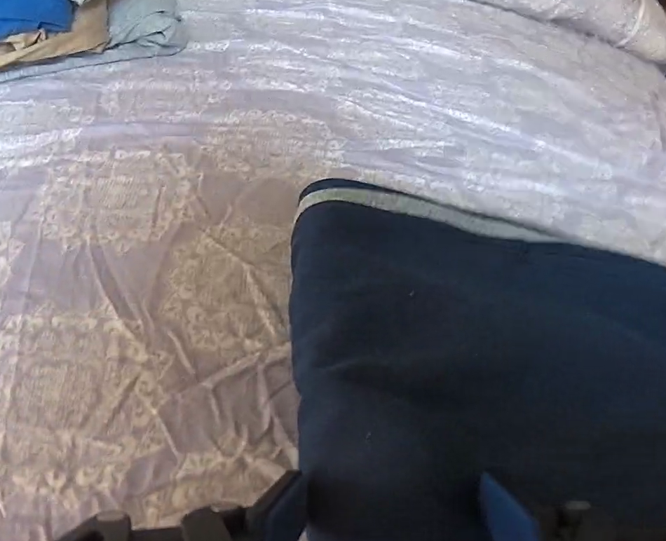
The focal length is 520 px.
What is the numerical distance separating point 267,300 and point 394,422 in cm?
11.9

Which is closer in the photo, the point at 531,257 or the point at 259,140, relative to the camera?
the point at 531,257

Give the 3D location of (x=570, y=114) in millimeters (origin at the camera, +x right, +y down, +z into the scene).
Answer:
(276, -199, 568)

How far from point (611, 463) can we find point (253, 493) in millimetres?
137

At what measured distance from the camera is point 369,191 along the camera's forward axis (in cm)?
25.9

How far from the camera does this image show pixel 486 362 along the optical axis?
181 millimetres

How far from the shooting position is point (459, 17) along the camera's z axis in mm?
731

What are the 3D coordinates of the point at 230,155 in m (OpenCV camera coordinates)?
(-0.069, -0.078, 0.343)

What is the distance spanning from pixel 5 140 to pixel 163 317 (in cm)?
21.0

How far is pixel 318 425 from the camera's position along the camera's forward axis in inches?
6.34

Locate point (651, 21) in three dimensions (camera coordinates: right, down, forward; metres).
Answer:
(0.651, -0.579, 0.889)

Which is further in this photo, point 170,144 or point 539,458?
point 170,144

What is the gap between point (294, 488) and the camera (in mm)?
127

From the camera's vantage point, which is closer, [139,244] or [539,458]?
[539,458]

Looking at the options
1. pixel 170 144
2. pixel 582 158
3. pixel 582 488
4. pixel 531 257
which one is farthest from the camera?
pixel 582 158

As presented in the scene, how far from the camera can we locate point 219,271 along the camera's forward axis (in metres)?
0.27

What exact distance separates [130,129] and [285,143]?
0.369 feet

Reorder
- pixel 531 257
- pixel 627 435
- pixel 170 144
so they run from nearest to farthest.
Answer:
pixel 627 435 < pixel 531 257 < pixel 170 144

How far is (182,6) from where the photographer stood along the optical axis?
534 mm

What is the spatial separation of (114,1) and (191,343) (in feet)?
1.19

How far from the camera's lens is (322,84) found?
0.45 meters

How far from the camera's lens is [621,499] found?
6.01 inches

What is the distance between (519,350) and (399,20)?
0.58 meters
